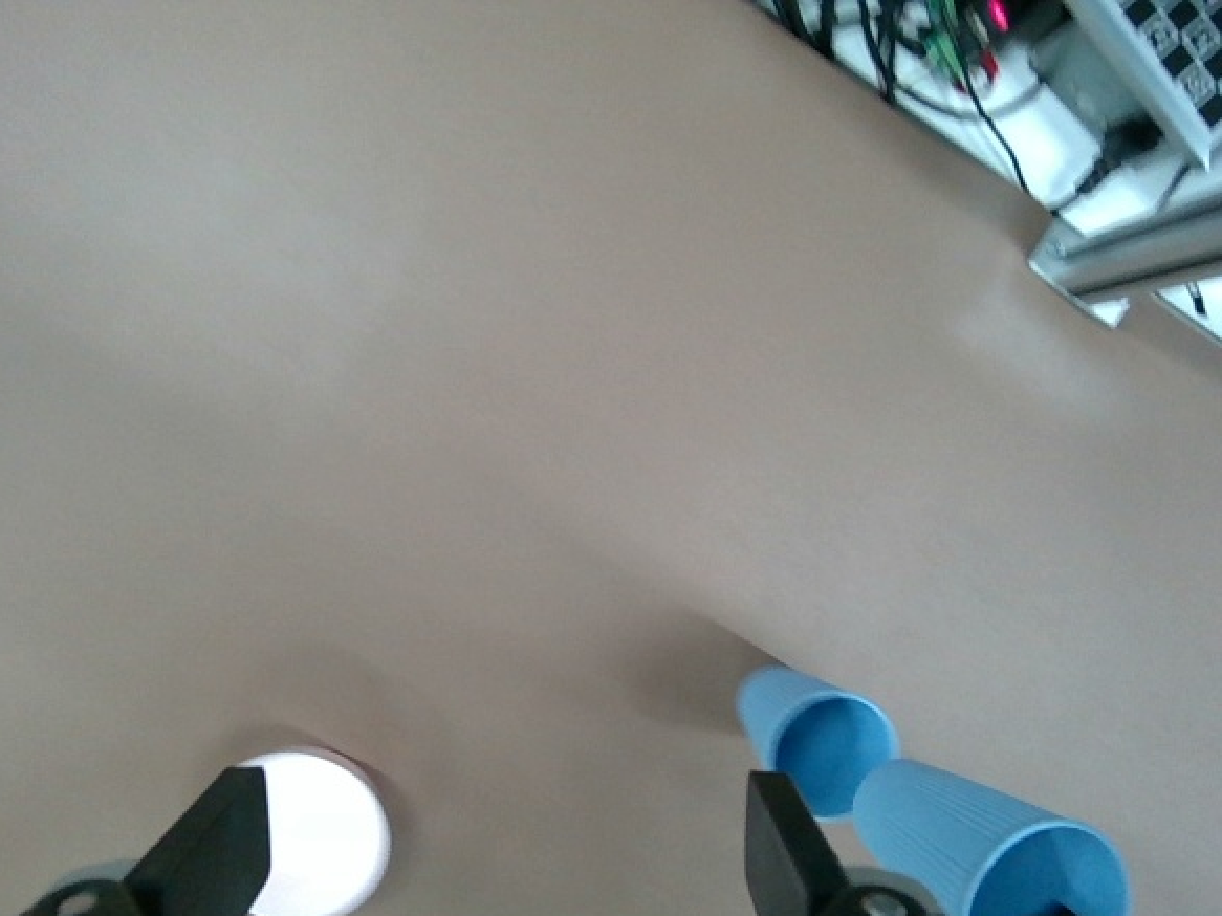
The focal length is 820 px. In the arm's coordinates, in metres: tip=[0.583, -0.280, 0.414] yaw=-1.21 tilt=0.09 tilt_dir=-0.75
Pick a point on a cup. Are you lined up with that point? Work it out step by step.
Cup: at (992, 849)
Spot straight below the gripper: (499, 573)
Error right in the picture ≈ 0.211 m
Error up in the picture ≈ -0.099 m
Picture right, in the arm's axes = (cos(yaw), sin(yaw)) = (cos(-1.21), sin(-1.21)) = (0.353, -0.936)
Picture up, in the arm's axes = (-sin(yaw), cos(yaw)) = (0.936, 0.353)
Move = error right * picture right + error up * picture up = 0.211 * (0.353, -0.936) + (-0.099) * (0.936, 0.353) = (-0.018, -0.232) m
New position = tip + move = (0.583, -0.280) + (-0.018, -0.232) = (0.565, -0.512) m
Length of the move = sqrt((-0.018)^2 + (-0.232)^2) = 0.233 m
Lined up (within 0.02 m)? 0.233 >= 0.02, so no
